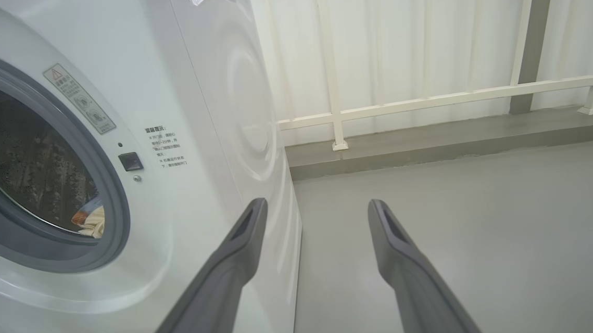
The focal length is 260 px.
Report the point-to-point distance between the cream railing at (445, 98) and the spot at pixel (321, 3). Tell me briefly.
About 67.7 centimeters, straight-line.

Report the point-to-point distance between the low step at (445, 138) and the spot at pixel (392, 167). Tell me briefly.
About 27.9 centimeters, straight-line.

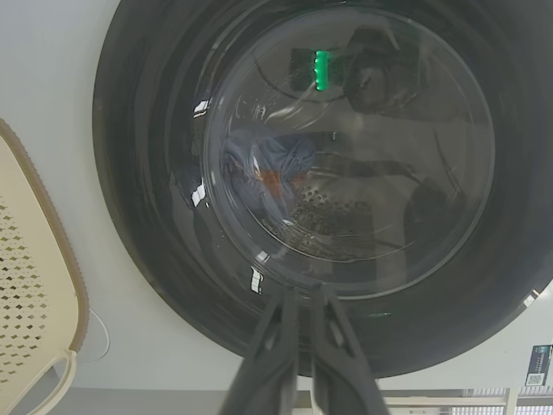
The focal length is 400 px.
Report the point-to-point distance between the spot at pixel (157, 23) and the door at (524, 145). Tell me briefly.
About 35.2 centimeters, straight-line.

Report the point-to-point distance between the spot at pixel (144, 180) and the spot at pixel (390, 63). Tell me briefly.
About 27.1 centimeters, straight-line.

